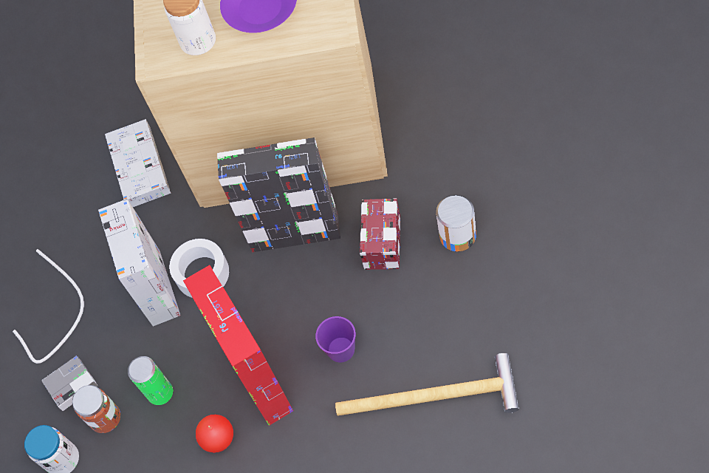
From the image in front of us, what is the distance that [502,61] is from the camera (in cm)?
255.9

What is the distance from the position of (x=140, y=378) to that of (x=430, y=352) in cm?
55.4

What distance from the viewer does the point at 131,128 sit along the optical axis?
2.564 metres

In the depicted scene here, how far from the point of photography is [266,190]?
2.209 metres

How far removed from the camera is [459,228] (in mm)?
2269

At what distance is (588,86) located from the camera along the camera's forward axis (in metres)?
2.501

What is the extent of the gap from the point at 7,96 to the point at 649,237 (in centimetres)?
146.9

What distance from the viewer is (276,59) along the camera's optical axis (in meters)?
2.065

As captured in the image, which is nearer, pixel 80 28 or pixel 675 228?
pixel 675 228

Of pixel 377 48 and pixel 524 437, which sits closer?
pixel 524 437

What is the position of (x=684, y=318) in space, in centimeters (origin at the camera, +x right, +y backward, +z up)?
(63.1, -223.4, -15.6)

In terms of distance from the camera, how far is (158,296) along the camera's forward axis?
7.486 ft

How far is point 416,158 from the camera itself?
2475 mm

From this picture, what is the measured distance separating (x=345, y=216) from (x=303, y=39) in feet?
1.565

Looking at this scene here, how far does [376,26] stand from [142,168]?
615 millimetres

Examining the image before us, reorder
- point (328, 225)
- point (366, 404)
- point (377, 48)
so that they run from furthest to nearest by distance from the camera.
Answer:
point (377, 48), point (328, 225), point (366, 404)

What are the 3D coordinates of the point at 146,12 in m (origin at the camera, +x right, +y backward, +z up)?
(-0.382, -2.152, 0.412)
